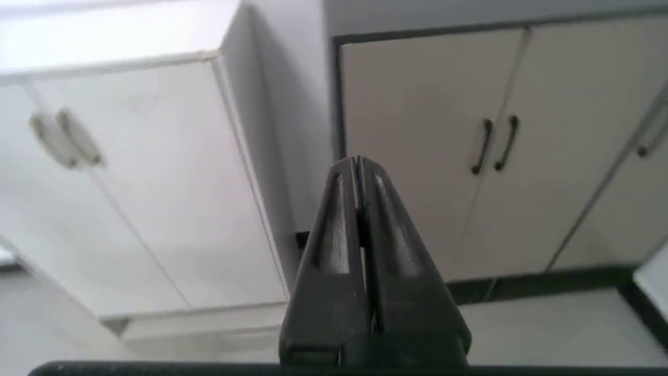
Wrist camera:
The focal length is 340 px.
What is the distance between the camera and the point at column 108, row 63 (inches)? 18.1 inches
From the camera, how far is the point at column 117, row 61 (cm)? 45.9 centimetres
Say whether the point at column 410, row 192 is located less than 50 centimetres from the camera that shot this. no
